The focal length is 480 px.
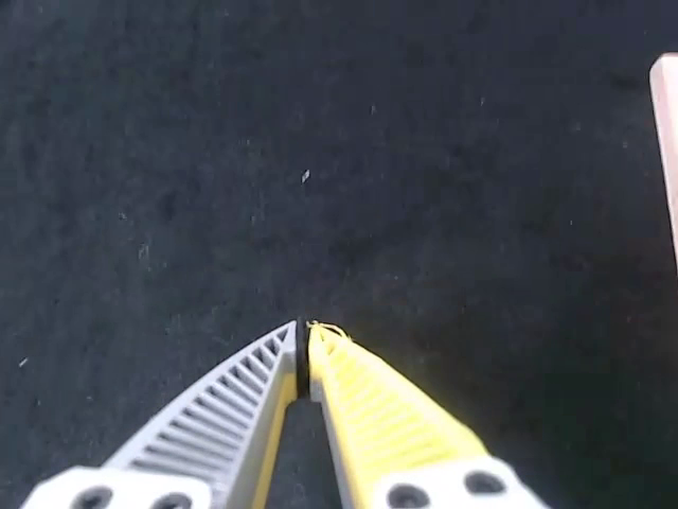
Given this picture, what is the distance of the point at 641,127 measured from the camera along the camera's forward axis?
0.18m

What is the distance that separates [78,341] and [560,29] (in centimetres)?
22.2

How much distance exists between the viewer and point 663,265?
0.16 meters

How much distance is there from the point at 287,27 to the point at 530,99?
106mm

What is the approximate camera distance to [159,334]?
16.5 cm

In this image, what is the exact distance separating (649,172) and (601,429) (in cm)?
9.4

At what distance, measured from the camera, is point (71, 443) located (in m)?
0.15

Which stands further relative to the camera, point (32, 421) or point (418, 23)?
point (418, 23)

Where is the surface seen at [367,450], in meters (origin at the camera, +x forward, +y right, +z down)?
(0.083, 0.007, 0.034)

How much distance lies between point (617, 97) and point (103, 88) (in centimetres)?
20.8

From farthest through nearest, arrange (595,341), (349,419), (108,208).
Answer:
(108,208) > (595,341) > (349,419)

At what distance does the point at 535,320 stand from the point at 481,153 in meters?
0.07

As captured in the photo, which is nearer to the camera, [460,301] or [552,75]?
[460,301]

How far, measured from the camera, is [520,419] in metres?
0.15

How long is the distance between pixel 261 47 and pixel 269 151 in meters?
0.05

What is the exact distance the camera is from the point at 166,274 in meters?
0.17

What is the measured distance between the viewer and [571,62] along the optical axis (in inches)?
7.66

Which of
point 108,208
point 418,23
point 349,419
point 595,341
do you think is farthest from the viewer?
point 418,23

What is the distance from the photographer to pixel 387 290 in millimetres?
165

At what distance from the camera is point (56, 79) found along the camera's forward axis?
20.9cm

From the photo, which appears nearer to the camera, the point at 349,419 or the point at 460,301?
the point at 349,419

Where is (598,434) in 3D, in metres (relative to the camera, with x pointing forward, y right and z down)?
(0.147, 0.082, 0.056)

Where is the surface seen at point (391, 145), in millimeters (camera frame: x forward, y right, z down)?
(186, 25, -40)
